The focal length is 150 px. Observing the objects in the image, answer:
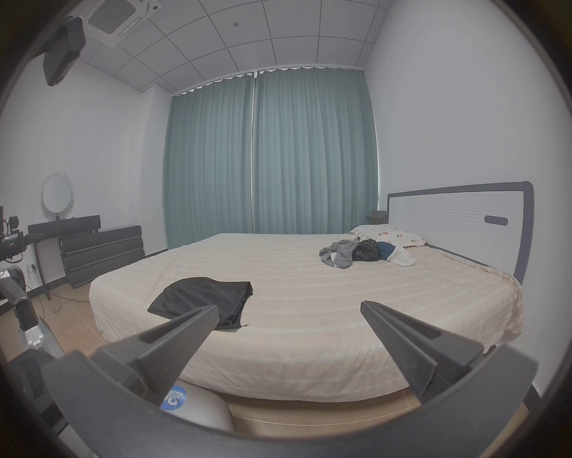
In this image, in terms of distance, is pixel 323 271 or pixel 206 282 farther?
pixel 323 271

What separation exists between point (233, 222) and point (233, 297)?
5.788 feet

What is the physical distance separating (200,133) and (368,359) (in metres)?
2.88

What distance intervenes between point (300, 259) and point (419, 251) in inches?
32.47

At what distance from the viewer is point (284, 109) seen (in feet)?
5.90

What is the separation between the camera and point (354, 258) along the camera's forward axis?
813 millimetres

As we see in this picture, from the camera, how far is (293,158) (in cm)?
188.8

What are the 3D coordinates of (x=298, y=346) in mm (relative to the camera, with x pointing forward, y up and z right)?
(297, -263, 28)

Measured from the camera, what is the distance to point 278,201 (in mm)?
1991

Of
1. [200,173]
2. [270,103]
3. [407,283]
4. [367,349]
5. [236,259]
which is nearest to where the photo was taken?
[367,349]

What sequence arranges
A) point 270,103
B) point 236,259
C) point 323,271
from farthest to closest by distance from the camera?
point 270,103
point 236,259
point 323,271

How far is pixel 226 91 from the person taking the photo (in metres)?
1.83

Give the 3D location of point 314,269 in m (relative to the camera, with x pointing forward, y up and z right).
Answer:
(0.715, -0.190, 0.136)

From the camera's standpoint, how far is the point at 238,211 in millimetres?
2070

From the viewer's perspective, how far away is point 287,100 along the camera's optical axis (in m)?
1.78

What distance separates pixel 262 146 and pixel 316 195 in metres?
0.98

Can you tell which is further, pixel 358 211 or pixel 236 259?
pixel 358 211

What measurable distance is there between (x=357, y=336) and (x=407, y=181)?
5.072 feet

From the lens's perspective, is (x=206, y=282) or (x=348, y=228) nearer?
(x=206, y=282)

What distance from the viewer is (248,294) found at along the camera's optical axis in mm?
504

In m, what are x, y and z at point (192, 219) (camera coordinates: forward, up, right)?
(2.176, 0.150, -1.455)

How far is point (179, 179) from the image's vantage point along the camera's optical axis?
209.7 centimetres

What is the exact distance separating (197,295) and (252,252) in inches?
22.32
